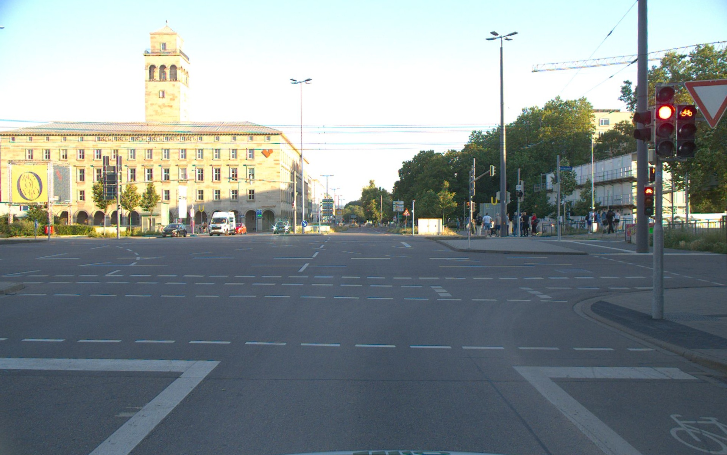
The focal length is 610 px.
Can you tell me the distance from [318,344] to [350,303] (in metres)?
3.85

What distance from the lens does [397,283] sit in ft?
48.8

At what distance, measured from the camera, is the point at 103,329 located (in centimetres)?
853

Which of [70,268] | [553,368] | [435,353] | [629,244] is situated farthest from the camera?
[629,244]

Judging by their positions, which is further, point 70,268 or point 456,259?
point 456,259

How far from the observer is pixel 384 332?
28.3 feet

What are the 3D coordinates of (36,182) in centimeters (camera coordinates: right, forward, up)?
(-4032, 7394, 471)

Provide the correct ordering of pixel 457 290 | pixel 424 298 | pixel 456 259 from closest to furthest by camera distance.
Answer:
pixel 424 298, pixel 457 290, pixel 456 259

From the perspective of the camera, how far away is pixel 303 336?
8.28m

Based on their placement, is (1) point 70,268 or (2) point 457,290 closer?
(2) point 457,290

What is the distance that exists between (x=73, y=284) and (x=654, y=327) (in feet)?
40.2

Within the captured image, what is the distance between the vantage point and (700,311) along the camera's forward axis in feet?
35.1

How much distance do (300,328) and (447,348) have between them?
230 cm

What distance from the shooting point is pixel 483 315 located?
34.0ft

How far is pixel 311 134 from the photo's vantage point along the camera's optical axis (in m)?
38.5

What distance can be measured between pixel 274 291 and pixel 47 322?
489 centimetres

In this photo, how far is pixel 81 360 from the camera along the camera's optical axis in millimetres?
6672

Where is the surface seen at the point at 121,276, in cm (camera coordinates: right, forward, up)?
(-657, 1622, -133)

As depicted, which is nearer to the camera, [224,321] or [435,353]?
[435,353]

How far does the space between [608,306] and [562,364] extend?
4.94 m

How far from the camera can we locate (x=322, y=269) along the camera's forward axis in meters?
18.3

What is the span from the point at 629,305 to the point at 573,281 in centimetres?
397

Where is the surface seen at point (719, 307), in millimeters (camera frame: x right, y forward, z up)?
(6303, 11019, -1439)
